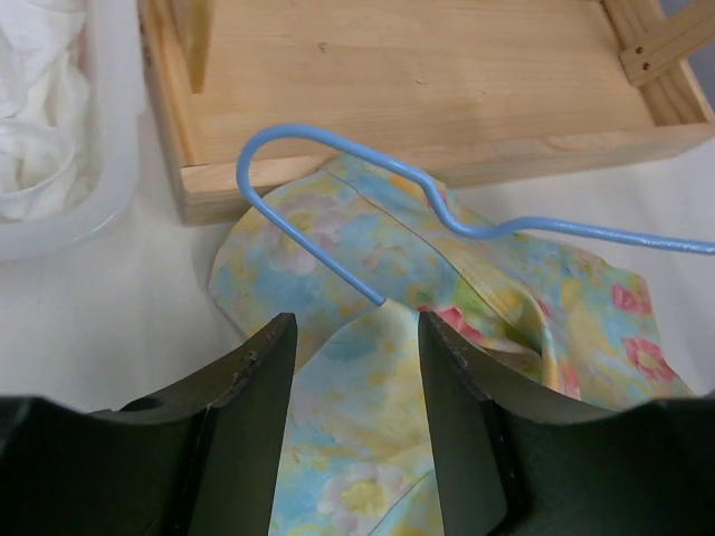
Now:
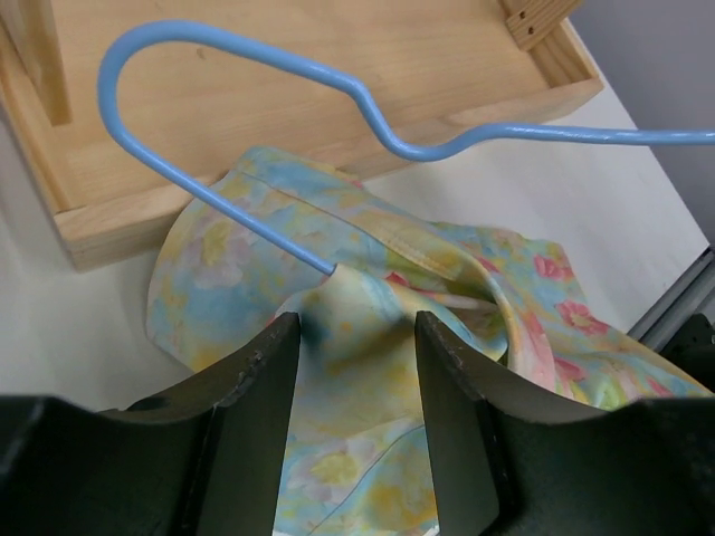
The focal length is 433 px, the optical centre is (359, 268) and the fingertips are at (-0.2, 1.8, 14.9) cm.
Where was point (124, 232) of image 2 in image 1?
[235, 194]
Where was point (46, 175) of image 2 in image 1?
[180, 133]
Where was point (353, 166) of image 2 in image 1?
[448, 171]
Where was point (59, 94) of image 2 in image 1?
[201, 65]
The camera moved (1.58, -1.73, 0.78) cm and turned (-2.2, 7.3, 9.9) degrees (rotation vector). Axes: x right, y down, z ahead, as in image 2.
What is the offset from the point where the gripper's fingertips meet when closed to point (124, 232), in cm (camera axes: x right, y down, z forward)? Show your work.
Match in image 1: (235, 194)
Lens distortion: small
Corrected for the turn = (235, 194) rotated by (2.2, -7.3, -9.9) degrees = (159, 201)
Parallax in x = 159 - 124 = 35 px
Pixels from centre = 159 - 359 = -200 px
Depth = (focal length * move right - pixels from centre * move ahead) / parallax = (433 * 1.58 - (-200) * 0.78) / 35 = (684.14 - (-156)) / 35 = 840.14 / 35 = 24.0 cm
Right of the camera ≈ -13.2 cm
Down from the camera ≈ -2.0 cm
From the fingertips = (right, down, depth) - fingertips = (-13.2, -2.0, 24.0) - (-0.2, 1.8, 14.9) = (-13.0, -3.8, 9.1) cm
Between the fingers? no
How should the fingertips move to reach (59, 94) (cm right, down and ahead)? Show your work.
Match in image 1: (201, 65)
Lens distortion: small
Corrected for the turn = (201, 65) rotated by (2.2, -7.3, -9.9) degrees = (94, 69)
Parallax in x = 94 - 59 = 35 px
Pixels from centre = 94 - 359 = -265 px
Depth = (focal length * move right - pixels from centre * move ahead) / parallax = (433 * 1.58 - (-265) * 0.78) / 35 = (684.14 - (-206.7)) / 35 = 890.84 / 35 = 25.5 cm
Right of the camera ≈ -17.9 cm
Down from the camera ≈ -10.3 cm
From the fingertips = (right, down, depth) - fingertips = (-17.9, -10.3, 25.5) - (-0.2, 1.8, 14.9) = (-17.7, -12.1, 10.6) cm
Between the fingers? no
